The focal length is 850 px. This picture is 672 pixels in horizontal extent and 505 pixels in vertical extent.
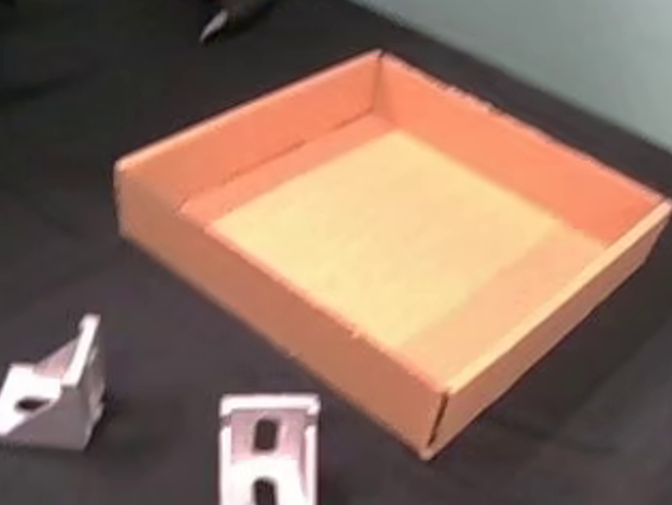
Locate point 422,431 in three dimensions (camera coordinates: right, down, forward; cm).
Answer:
(3.5, 7.2, 33.6)

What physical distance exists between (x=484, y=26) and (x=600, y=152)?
428mm

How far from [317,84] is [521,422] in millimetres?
235

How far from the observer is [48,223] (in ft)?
1.394

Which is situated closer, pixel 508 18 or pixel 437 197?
pixel 437 197

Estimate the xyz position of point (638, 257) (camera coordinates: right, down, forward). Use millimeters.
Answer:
(159, 4, 451)

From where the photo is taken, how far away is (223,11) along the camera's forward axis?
60.6 centimetres

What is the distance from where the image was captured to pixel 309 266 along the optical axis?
0.425 meters

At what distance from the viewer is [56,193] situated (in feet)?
1.459

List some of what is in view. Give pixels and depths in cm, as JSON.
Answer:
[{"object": "box", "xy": [260, 277], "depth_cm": 36.5}]

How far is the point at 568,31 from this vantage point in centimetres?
88.5

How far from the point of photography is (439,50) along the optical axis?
25.21 inches

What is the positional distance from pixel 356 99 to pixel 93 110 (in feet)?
0.528

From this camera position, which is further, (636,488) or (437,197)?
(437,197)

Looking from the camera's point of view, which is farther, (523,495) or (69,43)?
(69,43)

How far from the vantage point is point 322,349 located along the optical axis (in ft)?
1.171

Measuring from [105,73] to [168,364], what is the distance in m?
0.261

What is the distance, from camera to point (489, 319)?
413 mm
